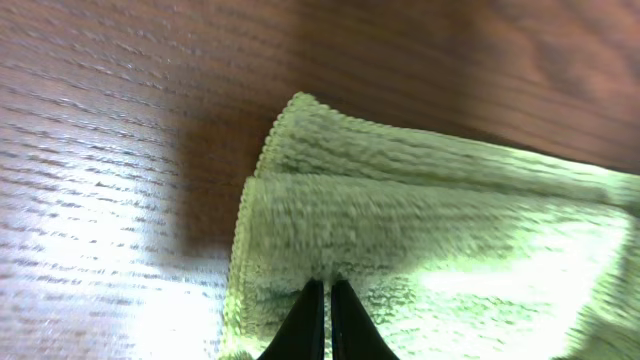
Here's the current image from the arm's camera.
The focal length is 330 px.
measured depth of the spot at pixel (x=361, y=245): 10.4 cm
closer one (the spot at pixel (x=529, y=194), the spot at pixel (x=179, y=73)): the spot at pixel (x=179, y=73)
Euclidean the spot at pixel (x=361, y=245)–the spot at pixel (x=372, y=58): 5.7 cm
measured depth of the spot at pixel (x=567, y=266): 13.4 cm
